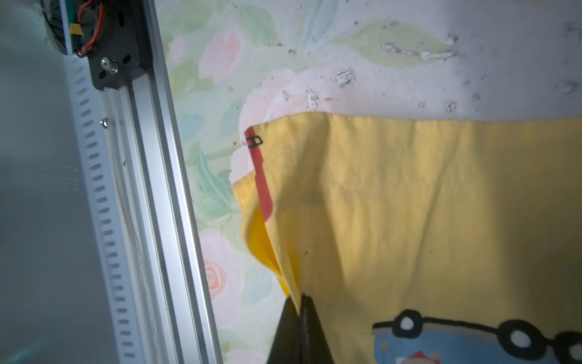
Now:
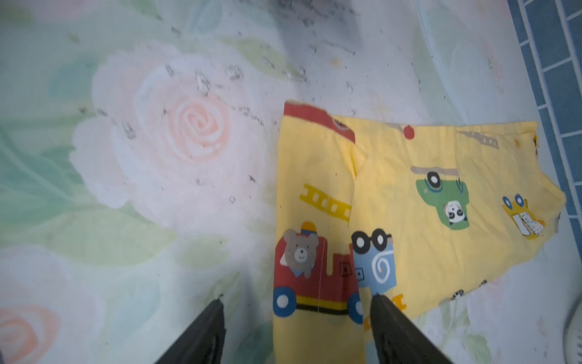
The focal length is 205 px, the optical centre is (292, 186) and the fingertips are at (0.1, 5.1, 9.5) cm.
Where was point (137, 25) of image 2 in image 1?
[264, 59]
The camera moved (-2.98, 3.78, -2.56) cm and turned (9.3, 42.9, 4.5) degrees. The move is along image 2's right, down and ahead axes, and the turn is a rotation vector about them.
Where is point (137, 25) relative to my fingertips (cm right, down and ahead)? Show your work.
Same point in image 1: (264, 59)
Lens distortion: small
Without the rotation = (264, 59) rotated by (-9.3, -42.9, -4.5) degrees = (43, 59)
Parallax in x = 43 - 137 = -94 px
Pixels from centre = 43 - 292 = -249 px
Depth = (focal length × move right - pixels from centre × move ahead) / parallax = (205 × (-2.98) - (-249) × (-2.56)) / (-94) = (-610.9 - 637.44) / (-94) = -1248.34 / (-94) = 13.3 cm
Right of the camera ≈ -10.1 cm
Down from the camera ≈ -9.8 cm
From the fingertips = (right, down, depth) - fingertips = (-10.1, -9.8, 13.3) - (0.1, 5.1, 9.5) = (-10.2, -14.9, 3.8) cm
Between the fingers? no
